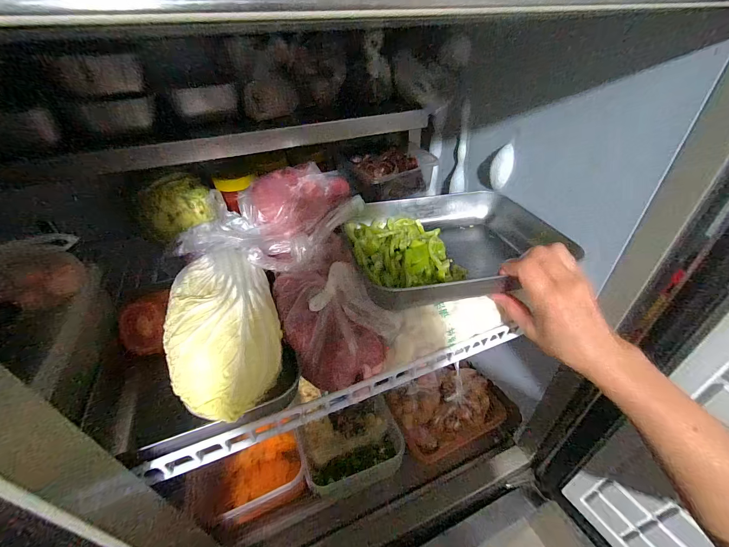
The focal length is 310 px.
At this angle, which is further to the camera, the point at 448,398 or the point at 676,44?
the point at 448,398

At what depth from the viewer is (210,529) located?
1.336 feet

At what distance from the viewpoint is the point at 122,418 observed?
296 mm

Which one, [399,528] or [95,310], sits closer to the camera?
[95,310]

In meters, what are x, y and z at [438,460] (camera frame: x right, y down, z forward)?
(0.134, 0.336, 0.562)

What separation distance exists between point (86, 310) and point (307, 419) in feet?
0.811

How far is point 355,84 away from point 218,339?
0.424m

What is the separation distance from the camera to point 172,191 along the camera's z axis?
48.2 cm

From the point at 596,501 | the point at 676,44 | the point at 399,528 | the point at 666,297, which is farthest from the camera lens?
the point at 399,528

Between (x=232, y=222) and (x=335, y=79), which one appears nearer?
(x=232, y=222)

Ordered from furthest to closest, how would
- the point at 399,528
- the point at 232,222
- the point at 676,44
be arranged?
the point at 399,528
the point at 232,222
the point at 676,44

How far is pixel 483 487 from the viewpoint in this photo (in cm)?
56.5

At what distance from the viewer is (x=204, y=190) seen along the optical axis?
506 millimetres

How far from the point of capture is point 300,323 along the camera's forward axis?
0.329 metres

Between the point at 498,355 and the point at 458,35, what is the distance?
50.2cm

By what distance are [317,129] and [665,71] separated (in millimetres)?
411

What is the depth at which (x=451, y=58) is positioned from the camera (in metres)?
0.441

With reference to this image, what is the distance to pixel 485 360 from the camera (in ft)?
1.976

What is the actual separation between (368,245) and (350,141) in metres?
0.236

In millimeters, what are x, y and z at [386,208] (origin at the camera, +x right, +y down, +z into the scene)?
(32, -94, 450)

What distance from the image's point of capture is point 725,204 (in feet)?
0.833

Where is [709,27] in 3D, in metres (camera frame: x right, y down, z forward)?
(0.255, -0.182, 0.231)

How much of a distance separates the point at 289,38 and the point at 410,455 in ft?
2.250
